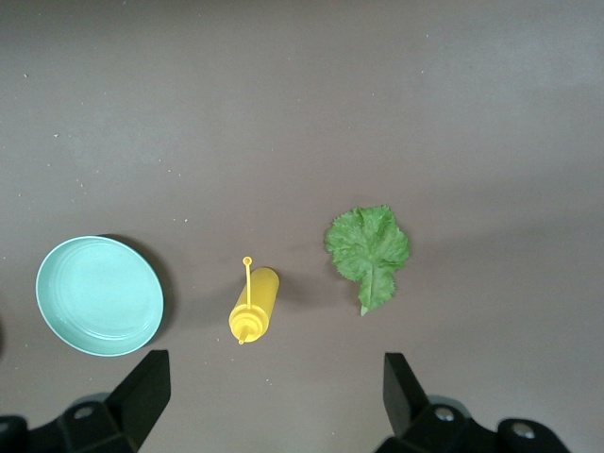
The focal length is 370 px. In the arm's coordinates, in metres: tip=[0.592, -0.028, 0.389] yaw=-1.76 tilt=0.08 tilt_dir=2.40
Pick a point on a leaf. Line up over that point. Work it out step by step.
Leaf: at (365, 243)
Going straight down, the gripper lands at: (305, 219)
Offset right in the picture ≈ 0.090 m
Offset up in the picture ≈ -0.035 m
Picture right, in the arm's axes = (cos(yaw), sin(yaw)) = (cos(-1.76), sin(-1.76)) = (-0.188, -0.982)
Picture up, in the arm's axes = (-sin(yaw), cos(yaw)) = (0.982, -0.188)
Move = offset right × picture right + offset up × picture up = 0.090 × (-0.188, -0.982) + (-0.035) × (0.982, -0.188) = (-0.051, -0.082) m
Goal = tip + move = (0.592, -0.028) + (-0.051, -0.082) = (0.541, -0.110) m
Length of the move = √((-0.051)² + (-0.082)²) = 0.097 m
Lined up to begin with (within 0.02 m)? 0.097 ≥ 0.02, so no
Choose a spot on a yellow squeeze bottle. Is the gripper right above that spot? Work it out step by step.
Yellow squeeze bottle: at (250, 315)
Going straight down, the gripper lands at: (305, 219)
Offset right in the picture ≈ -0.035 m
Offset up in the picture ≈ -0.031 m
Picture right, in the arm's axes = (cos(yaw), sin(yaw)) = (cos(-1.76), sin(-1.76)) = (-0.188, -0.982)
Picture up, in the arm's axes = (-sin(yaw), cos(yaw)) = (0.982, -0.188)
Move = offset right × picture right + offset up × picture up = -0.035 × (-0.188, -0.982) + (-0.031) × (0.982, -0.188) = (-0.024, 0.040) m
Goal = tip + move = (0.592, -0.028) + (-0.024, 0.040) = (0.568, 0.012) m
Length of the move = √((-0.024)² + 0.040²) = 0.047 m
Lined up (within 0.02 m)? 0.047 ≥ 0.02, so no
